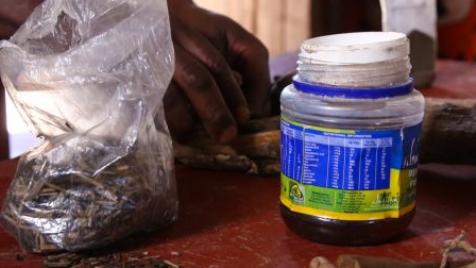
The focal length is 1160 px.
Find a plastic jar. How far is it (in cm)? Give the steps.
Position in the image: (351, 138)
Edges: (341, 243), (357, 32)
Apparent span = √((357 − 341)² + (243 − 32)²) = 212 px
True span ≈ 10.9 cm
Depth = focal length × true span ÷ apparent span = 1160 × 10.9 ÷ 212 = 59.6 cm
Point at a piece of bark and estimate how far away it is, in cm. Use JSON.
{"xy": [442, 136], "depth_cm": 73.7}
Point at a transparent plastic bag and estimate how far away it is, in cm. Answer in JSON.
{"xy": [89, 110], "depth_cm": 63.0}
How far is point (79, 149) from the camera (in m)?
0.625
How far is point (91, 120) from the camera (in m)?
0.632
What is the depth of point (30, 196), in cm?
61.4
